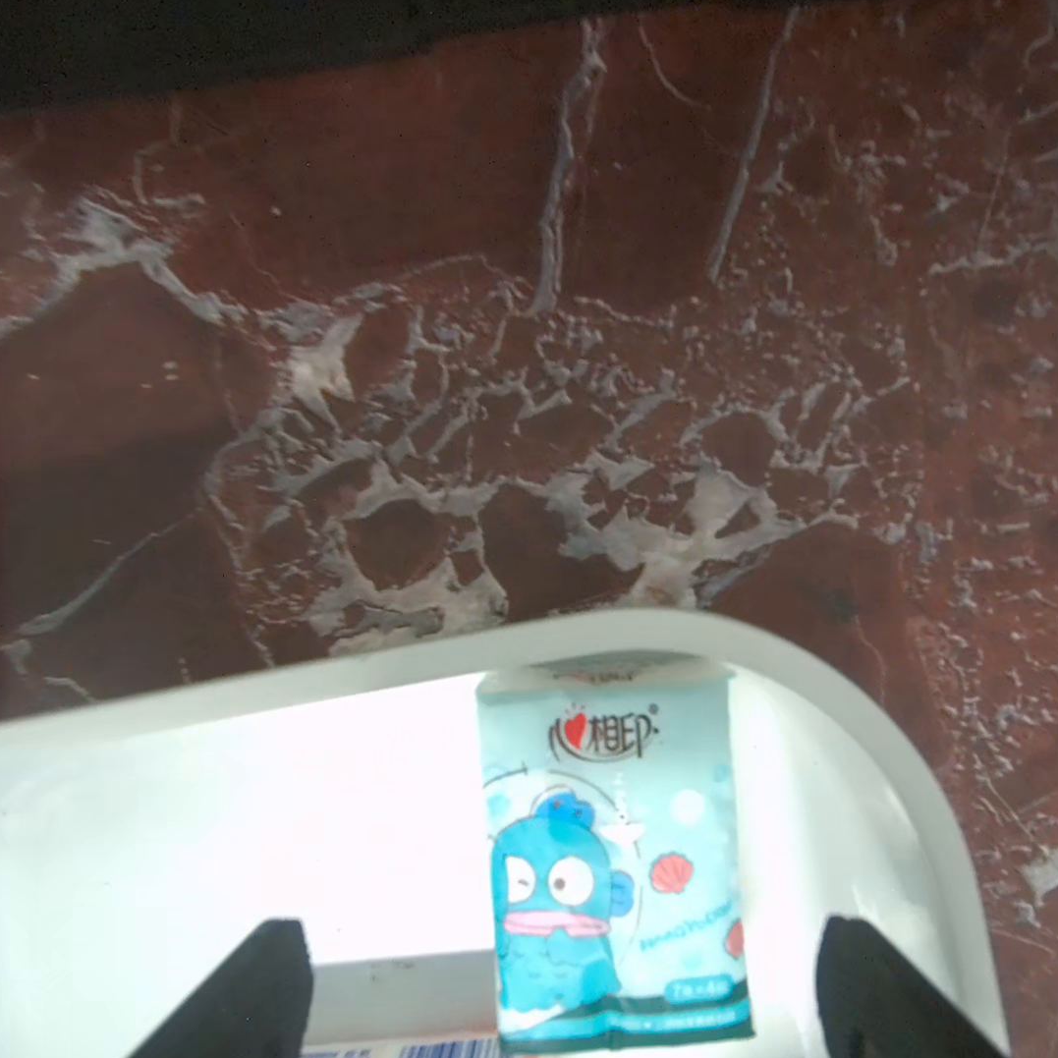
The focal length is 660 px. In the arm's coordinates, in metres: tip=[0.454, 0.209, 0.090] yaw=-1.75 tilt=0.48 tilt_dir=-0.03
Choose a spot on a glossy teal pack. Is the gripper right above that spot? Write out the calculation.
Glossy teal pack: at (613, 872)
Where the gripper would land: (578, 846)
Error right in the picture ≈ 0.007 m
Error up in the picture ≈ -0.006 m
Picture right, in the arm's axes = (cos(yaw), sin(yaw)) = (cos(-1.75), sin(-1.75)) = (-0.178, -0.984)
Picture up, in the arm's axes = (-sin(yaw), cos(yaw)) = (0.984, -0.178)
Move = error right * picture right + error up * picture up = 0.007 * (-0.178, -0.984) + (-0.006) * (0.984, -0.178) = (-0.007, -0.006) m
Target = tip + move = (0.454, 0.209) + (-0.007, -0.006) = (0.447, 0.203) m
Length of the move = sqrt((-0.007)^2 + (-0.006)^2) = 0.009 m
Lined up (within 0.02 m)? 0.009 < 0.02, so yes
